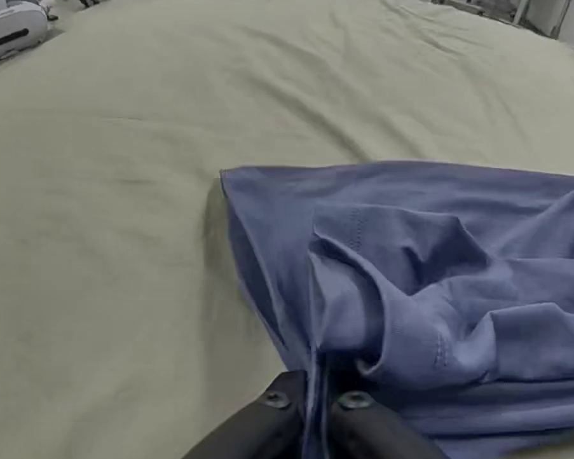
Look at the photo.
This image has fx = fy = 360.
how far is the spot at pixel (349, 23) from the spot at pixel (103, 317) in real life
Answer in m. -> Around 0.58 metres.
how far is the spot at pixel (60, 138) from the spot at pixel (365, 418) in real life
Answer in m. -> Around 0.34 metres.
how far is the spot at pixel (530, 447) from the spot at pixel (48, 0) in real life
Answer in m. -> Around 1.23 metres.
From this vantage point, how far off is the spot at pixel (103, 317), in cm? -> Around 18 centimetres.
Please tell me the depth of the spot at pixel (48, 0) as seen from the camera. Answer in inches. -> Around 28 inches.
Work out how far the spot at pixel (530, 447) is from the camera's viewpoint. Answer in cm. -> Around 14 centimetres.
